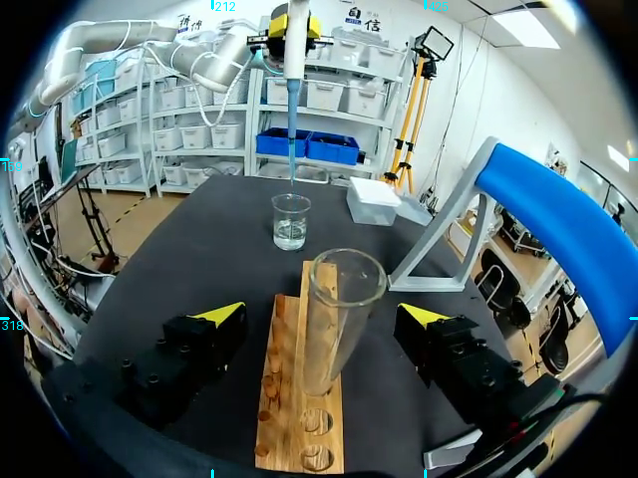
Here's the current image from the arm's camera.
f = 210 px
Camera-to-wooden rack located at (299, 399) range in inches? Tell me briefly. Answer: 4.4in or so.
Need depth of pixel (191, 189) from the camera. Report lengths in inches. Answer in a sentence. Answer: The depth is 72.1in.
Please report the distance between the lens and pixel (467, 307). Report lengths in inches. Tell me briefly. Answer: Estimated at 11.8in.
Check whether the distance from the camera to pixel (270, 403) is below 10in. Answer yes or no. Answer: Yes
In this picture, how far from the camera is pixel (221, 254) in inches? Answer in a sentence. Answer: It's about 13.1in away.
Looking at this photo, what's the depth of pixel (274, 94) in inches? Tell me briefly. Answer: 52.9in.
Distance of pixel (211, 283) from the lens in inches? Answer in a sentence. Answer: Pixel (211, 283) sits about 11.0in away.
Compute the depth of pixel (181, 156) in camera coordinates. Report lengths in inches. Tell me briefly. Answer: Roughly 74.7in.
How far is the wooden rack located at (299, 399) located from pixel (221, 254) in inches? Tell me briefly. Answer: Roughly 11.2in in a straight line.
